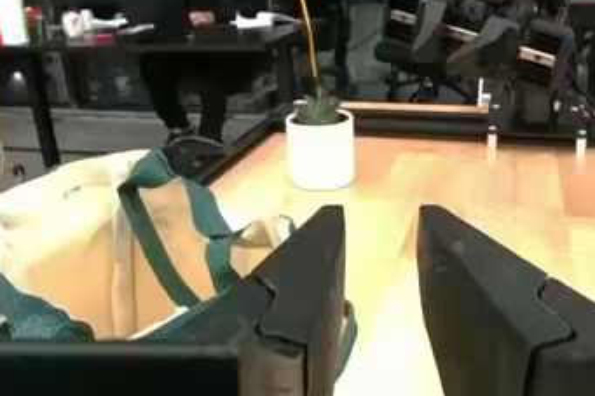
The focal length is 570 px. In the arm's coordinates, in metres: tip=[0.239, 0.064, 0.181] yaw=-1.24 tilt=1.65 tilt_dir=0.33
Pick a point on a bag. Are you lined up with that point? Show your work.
Bag: pixel (109, 245)
Going straight down, the gripper lands: below the image
Gap right in the image ≈ -0.135 m
Gap up in the image ≈ 0.183 m
Image right, in the arm's axes = (cos(yaw), sin(yaw)) = (cos(-1.24), sin(-1.24)) = (0.325, -0.946)
Image up, in the arm's axes = (-sin(yaw), cos(yaw)) = (0.946, 0.325)
Move = gap right × image right + gap up × image up = -0.135 × (0.325, -0.946) + 0.183 × (0.946, 0.325) = (0.129, 0.187) m
New position = tip + move = (0.239, 0.064) + (0.129, 0.187) = (0.368, 0.251) m
Length of the move = √(0.129² + 0.187²) = 0.227 m
Lined up (within 0.02 m)? 0.227 ≥ 0.02, so no
